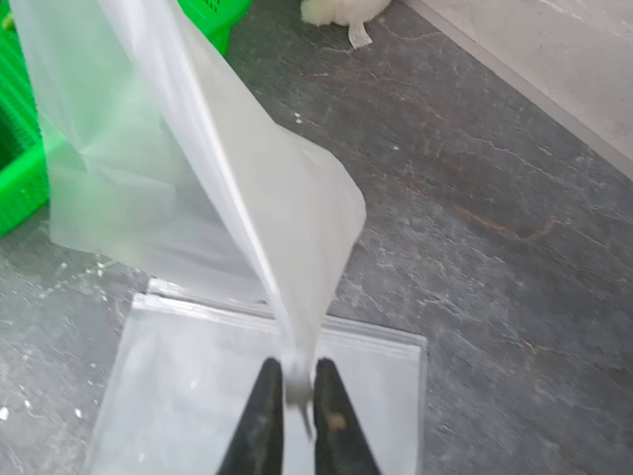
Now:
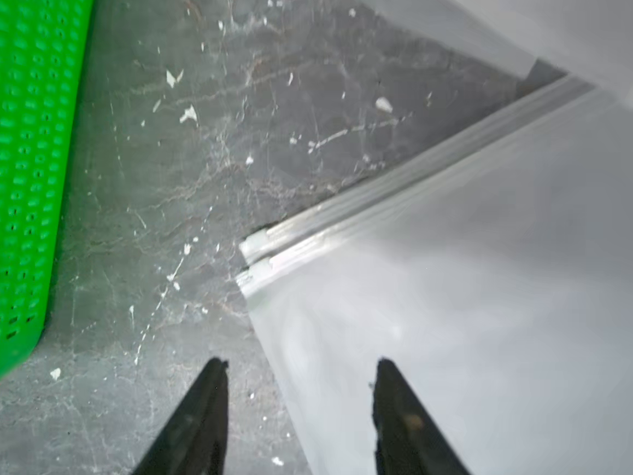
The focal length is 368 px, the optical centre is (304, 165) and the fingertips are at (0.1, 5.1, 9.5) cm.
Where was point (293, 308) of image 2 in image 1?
[152, 332]
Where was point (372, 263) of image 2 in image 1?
[207, 339]
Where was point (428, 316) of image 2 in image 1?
[214, 387]
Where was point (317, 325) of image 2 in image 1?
[157, 351]
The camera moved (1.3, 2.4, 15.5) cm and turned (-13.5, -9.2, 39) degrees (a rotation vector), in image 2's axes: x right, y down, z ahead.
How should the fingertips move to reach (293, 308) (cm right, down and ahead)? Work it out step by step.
Match in image 1: (152, 332)
Lens distortion: small, but non-square pixels can throw off triangulation
Depth ≈ 18.8 cm
Right of the camera ≈ -0.6 cm
Down from the camera ≈ 6.8 cm
From the fingertips = (right, down, depth) - fingertips = (-0.6, 6.8, 18.8) - (0.1, 5.1, 9.5) = (-0.7, 1.7, 9.3) cm
Between the fingers? no
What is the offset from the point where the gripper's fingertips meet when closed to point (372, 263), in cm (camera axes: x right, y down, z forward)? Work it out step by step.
Match in image 1: (207, 339)
Lens distortion: small, but non-square pixels can throw off triangulation
Depth ≈ 18.0 cm
Right of the camera ≈ 3.3 cm
Down from the camera ≈ 4.5 cm
From the fingertips = (right, down, depth) - fingertips = (3.3, 4.5, 18.0) - (0.1, 5.1, 9.5) = (3.2, -0.6, 8.5) cm
Between the fingers? no
